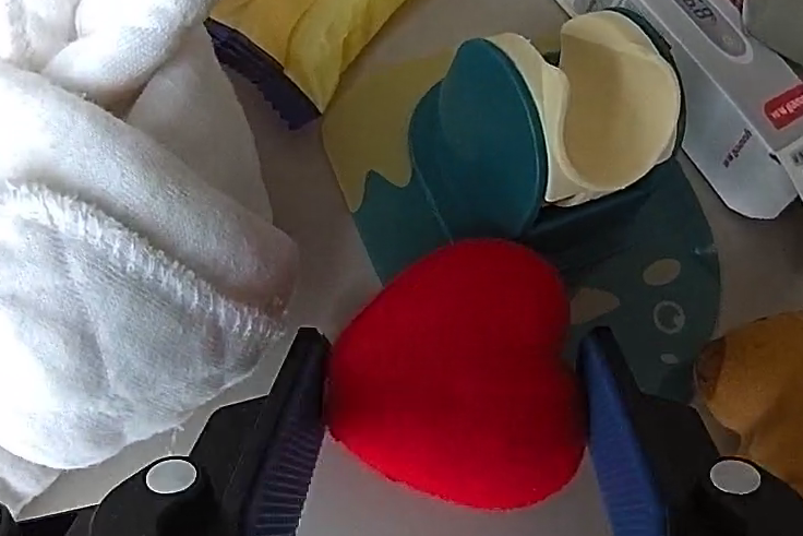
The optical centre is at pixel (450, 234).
Estimate the camera-relative 3D coordinates of the red plush heart. Units: millimetres. Axes: x right, y down, z forward.
=> (0, 33, 101)
